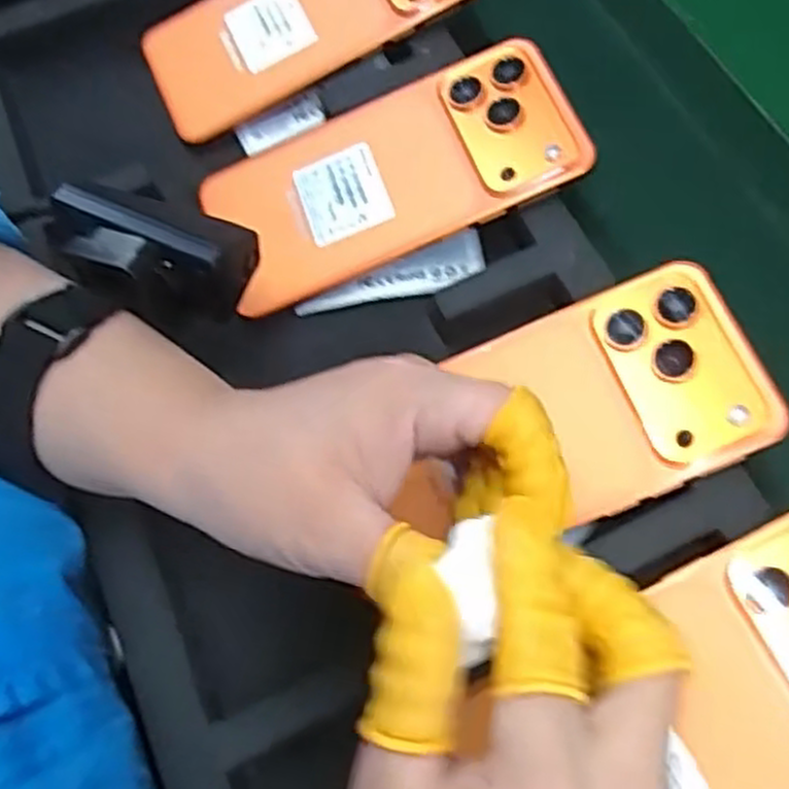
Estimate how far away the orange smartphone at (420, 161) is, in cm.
35.0
